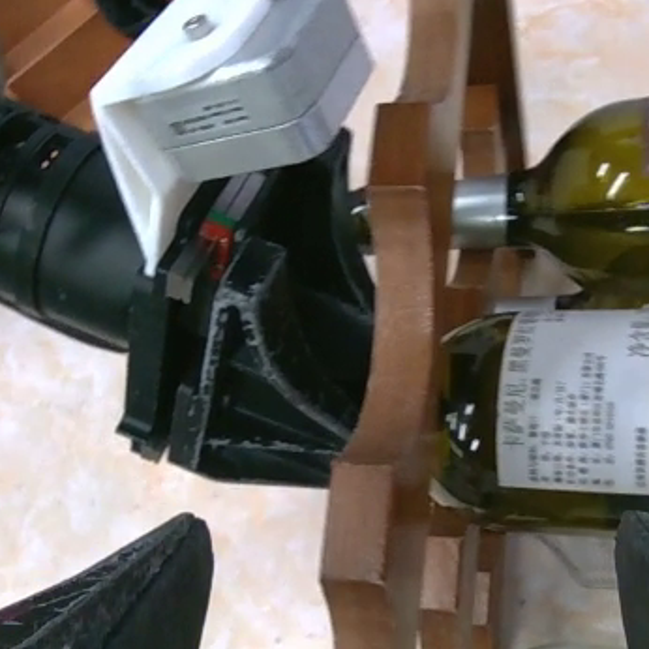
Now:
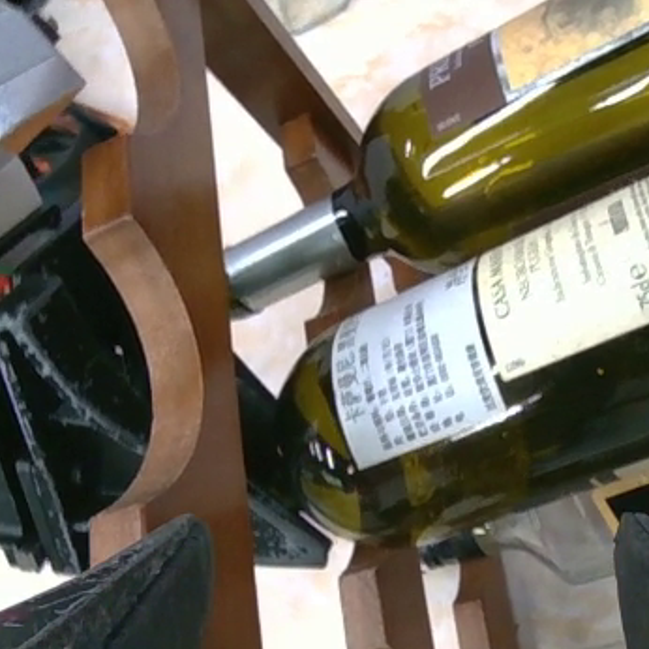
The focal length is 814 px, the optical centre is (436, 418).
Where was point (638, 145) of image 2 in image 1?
out of view
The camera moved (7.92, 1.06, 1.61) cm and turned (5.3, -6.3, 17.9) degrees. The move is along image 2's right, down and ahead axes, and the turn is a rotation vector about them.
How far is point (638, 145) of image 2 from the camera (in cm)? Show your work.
In image 1: out of view, so can't triangulate
Depth by eye ≈ 25.7 cm
